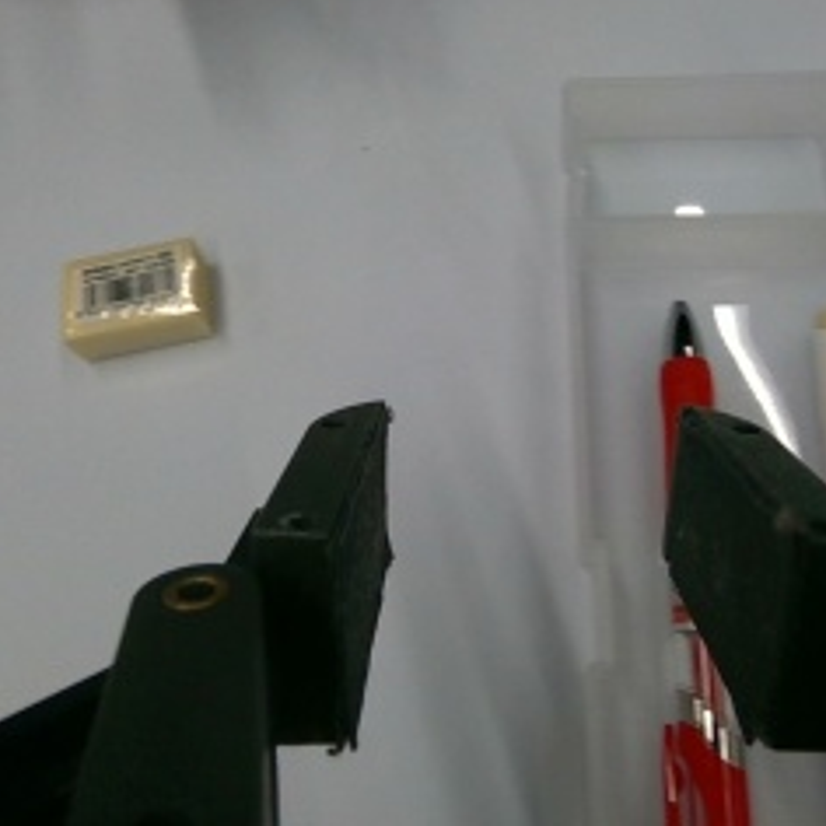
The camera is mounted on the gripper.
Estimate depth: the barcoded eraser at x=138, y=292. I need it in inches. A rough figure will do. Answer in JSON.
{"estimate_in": 7}
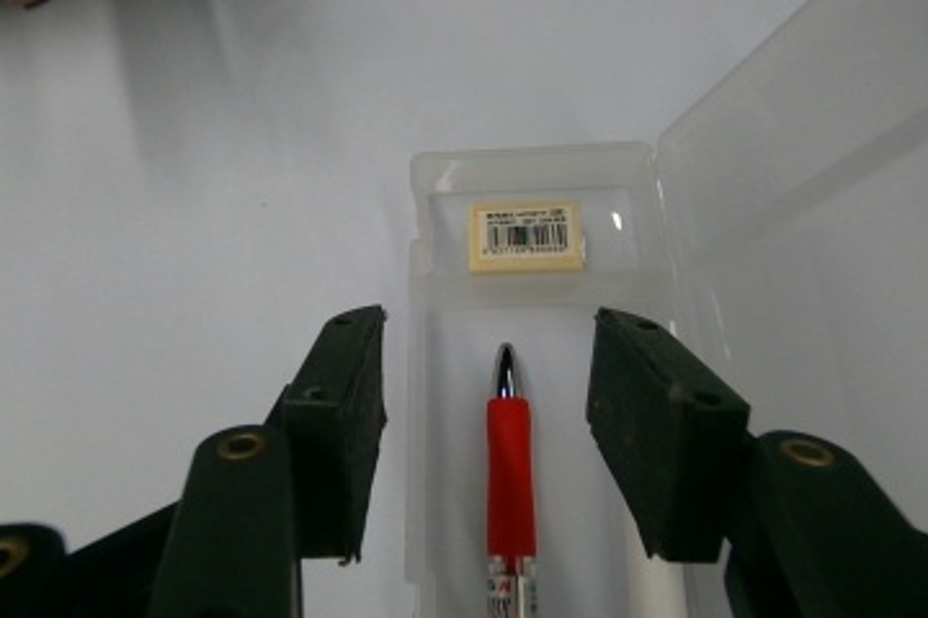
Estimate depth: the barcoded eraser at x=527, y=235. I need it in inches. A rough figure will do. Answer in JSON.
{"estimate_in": 6}
